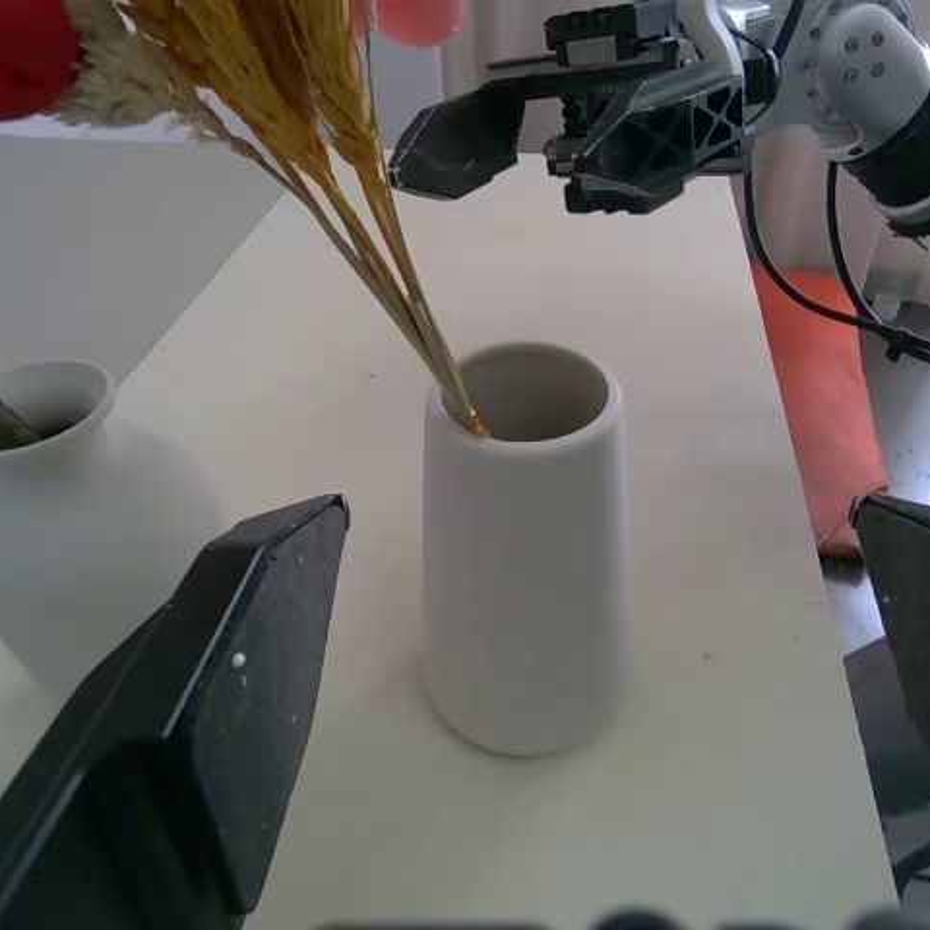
How far does the camera sit from the cone vase? No need to be exact.
Answer:
222mm
The cone vase — how wide is it in reality? No need to be exact.
Answer:
64mm
